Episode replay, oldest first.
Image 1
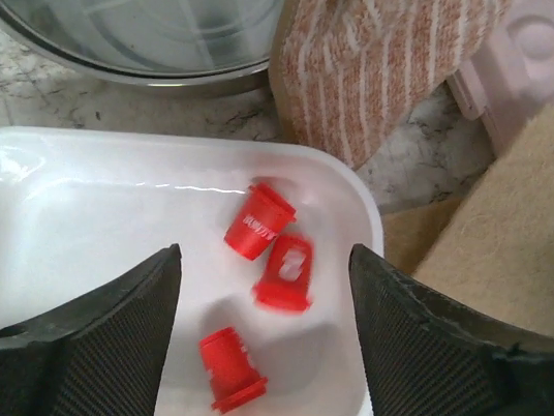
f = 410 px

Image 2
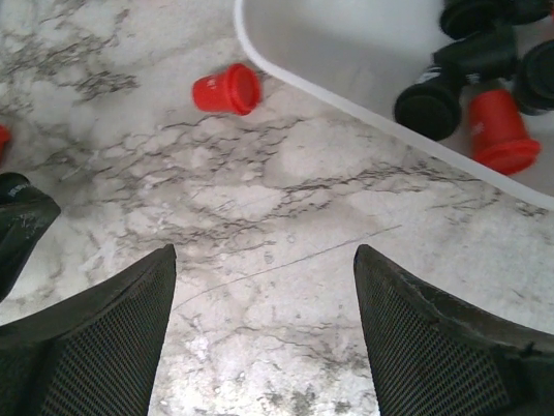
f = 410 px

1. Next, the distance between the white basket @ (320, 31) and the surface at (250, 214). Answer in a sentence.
The segment joining the white basket @ (320, 31) and the surface at (250, 214) has a length of 14.2 centimeters.
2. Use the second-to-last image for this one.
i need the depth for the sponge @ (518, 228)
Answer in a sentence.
The image puts the sponge @ (518, 228) at a depth of 22.6 centimeters.
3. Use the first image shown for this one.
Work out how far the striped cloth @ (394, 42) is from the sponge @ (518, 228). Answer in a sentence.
The distance from the striped cloth @ (394, 42) to the sponge @ (518, 228) is 12.3 centimeters.
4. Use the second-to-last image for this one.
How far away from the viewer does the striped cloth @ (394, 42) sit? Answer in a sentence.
Looking through the camera, the striped cloth @ (394, 42) is about 21.9 centimeters away.
